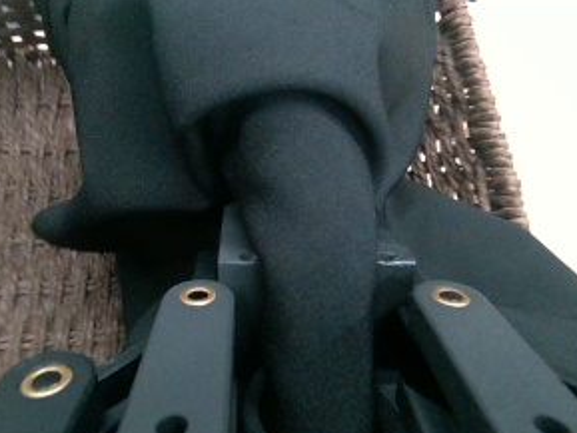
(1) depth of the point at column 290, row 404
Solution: Approximately 0.074 meters.
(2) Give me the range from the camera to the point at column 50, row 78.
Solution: Approximately 0.234 meters.
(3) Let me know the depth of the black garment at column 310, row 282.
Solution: Approximately 0.076 meters.
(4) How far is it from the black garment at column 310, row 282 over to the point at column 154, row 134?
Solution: Approximately 0.055 meters.
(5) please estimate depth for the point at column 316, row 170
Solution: Approximately 0.080 meters.
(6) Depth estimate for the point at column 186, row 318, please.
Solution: Approximately 0.068 meters.
